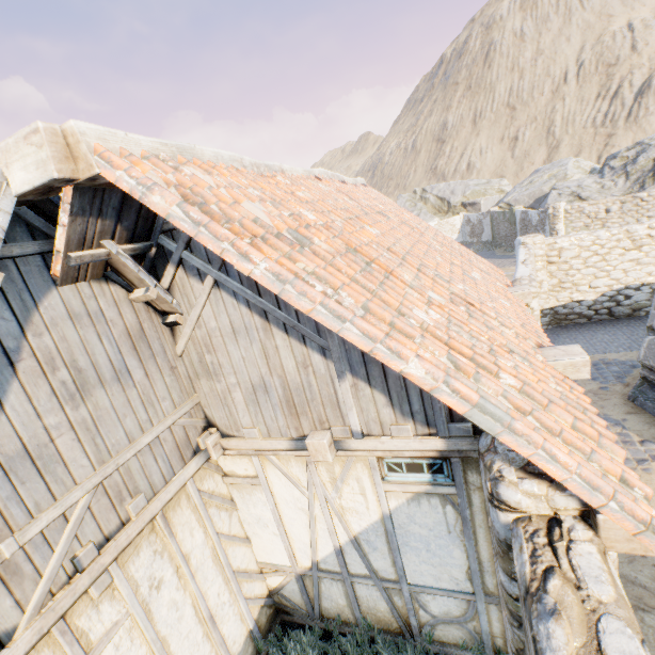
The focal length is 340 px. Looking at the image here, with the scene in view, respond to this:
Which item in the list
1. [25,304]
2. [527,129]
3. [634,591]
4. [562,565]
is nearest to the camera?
[562,565]

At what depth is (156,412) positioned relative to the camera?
132 inches

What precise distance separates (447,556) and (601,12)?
90.5 m

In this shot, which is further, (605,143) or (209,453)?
(605,143)

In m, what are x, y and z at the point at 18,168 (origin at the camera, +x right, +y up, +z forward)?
(-1.95, 1.01, 2.18)

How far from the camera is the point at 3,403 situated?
230cm

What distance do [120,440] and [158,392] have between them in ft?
1.79

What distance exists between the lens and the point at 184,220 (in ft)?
6.92

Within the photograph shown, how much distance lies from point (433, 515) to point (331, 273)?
2.70 meters

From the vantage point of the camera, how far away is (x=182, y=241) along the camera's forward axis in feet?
10.3

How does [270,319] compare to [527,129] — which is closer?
[270,319]

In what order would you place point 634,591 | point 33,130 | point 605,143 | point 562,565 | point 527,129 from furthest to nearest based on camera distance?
point 527,129 > point 605,143 > point 634,591 > point 33,130 > point 562,565

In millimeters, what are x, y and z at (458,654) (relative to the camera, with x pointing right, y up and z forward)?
(1525, -3808, 3969)

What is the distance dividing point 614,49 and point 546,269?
66152 millimetres

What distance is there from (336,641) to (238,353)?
13.2 ft

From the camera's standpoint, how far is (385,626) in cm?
429

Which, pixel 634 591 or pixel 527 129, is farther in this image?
pixel 527 129

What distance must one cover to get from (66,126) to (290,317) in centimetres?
196

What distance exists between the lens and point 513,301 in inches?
228

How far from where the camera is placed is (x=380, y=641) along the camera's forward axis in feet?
13.8

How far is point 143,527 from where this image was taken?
9.93 feet

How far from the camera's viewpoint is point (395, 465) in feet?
11.1

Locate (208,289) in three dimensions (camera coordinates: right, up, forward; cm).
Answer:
(-113, 36, 325)
